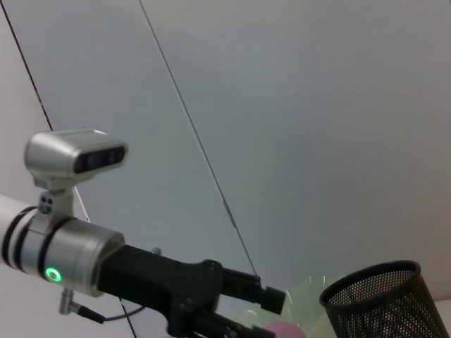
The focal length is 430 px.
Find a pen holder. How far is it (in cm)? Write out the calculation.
Pixel: (380, 302)
Edge pixels: (319, 299), (432, 299)
Size in the image = 432 - 319 = 113 px
Physical size ~ 8.4 cm
Distance = focal length * physical size / size in the image = 430 * 8.4 / 113 = 32.0 cm
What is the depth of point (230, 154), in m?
0.656
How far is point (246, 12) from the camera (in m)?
0.583
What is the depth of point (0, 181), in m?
0.854
